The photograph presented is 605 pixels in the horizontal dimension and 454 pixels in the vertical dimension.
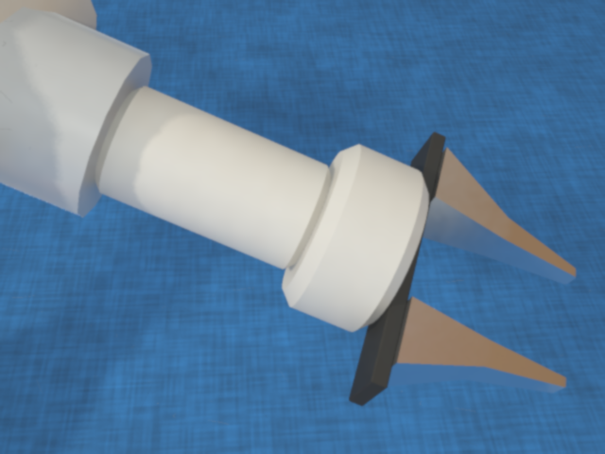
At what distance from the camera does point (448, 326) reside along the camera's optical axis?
0.855 feet

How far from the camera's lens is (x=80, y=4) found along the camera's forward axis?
27.9 centimetres

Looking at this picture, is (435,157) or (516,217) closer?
(435,157)

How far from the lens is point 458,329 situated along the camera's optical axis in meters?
0.262

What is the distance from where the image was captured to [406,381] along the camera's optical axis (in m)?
0.267

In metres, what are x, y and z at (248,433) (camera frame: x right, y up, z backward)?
(-0.043, -0.165, -0.590)

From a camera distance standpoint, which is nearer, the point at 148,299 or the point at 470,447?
the point at 470,447

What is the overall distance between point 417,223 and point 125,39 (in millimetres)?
857

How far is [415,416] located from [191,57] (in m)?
0.595

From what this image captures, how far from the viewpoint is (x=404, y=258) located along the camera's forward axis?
250 mm

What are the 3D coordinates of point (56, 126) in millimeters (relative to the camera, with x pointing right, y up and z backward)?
(-80, 33, -238)

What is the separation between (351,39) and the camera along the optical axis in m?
1.039

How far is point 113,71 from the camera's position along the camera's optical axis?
245mm

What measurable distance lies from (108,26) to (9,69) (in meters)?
0.857

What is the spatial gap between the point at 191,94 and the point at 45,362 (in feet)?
1.372

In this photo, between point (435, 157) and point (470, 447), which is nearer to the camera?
point (435, 157)

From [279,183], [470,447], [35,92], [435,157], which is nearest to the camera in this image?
[35,92]

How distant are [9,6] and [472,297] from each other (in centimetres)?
54.3

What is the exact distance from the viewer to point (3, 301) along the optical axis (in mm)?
679

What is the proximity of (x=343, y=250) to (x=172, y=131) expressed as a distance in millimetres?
71

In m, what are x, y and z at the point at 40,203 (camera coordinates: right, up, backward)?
(-0.276, 0.024, -0.775)

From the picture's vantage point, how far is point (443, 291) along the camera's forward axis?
706 mm

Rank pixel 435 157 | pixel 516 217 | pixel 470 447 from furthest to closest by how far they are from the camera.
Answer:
1. pixel 516 217
2. pixel 470 447
3. pixel 435 157
